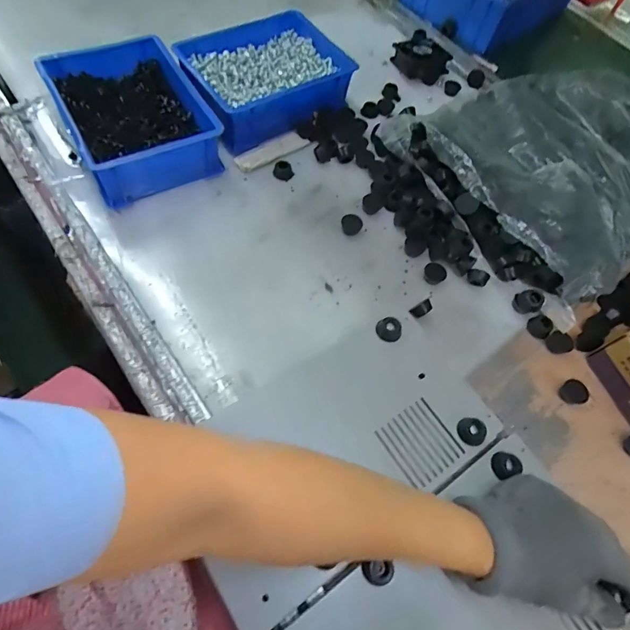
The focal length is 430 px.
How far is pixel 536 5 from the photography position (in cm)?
68.9

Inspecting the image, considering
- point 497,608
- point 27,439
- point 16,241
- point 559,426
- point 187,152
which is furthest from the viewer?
point 16,241

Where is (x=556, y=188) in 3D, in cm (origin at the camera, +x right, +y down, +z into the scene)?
(26.5, -13.9, 47.0)

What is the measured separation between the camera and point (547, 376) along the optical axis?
1.440 ft

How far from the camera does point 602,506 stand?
38.5 centimetres

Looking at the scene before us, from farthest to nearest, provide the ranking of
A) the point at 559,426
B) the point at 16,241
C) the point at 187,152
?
the point at 16,241, the point at 187,152, the point at 559,426

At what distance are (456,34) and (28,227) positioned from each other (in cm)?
119.6

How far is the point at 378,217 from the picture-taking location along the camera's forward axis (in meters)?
0.516

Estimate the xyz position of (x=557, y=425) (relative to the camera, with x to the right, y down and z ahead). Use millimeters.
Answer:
(236, 108, 417)

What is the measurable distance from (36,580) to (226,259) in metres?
0.345

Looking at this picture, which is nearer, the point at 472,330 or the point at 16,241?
the point at 472,330

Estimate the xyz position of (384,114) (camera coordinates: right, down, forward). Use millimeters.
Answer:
(96, -281, 594)

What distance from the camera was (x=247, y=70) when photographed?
560 millimetres

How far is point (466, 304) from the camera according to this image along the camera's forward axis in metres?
0.467

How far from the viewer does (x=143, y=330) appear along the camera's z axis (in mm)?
410

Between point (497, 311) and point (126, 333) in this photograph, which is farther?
point (497, 311)

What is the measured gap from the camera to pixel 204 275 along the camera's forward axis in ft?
1.486

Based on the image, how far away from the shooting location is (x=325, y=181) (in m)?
0.533

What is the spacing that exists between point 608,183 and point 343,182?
0.986 ft

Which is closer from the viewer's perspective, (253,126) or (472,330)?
(472,330)

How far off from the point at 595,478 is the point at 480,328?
0.558 ft

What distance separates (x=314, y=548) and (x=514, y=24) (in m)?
0.817

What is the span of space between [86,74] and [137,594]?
0.588 m
